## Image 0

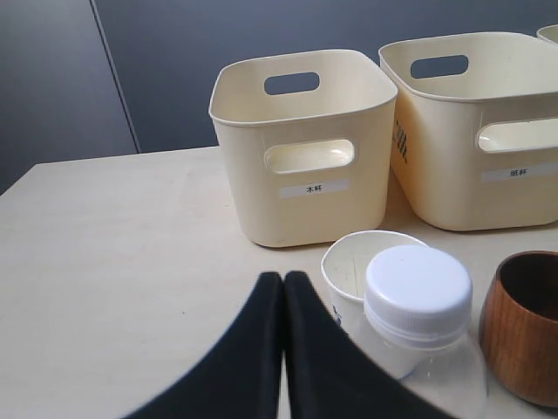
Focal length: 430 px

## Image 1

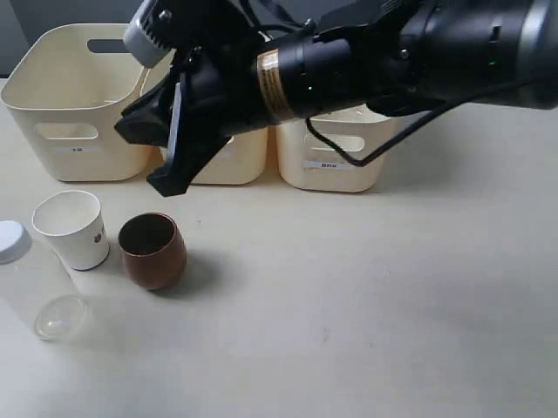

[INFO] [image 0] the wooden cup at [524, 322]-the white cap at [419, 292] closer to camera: white cap
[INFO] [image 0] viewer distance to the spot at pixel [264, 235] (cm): 45.6
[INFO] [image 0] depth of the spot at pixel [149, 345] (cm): 36.5
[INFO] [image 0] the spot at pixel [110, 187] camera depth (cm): 63.3
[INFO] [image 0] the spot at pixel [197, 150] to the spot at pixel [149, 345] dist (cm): 40.4
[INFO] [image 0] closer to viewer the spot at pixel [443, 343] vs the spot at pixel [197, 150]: spot at pixel [443, 343]
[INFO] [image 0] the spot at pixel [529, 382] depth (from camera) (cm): 27.5
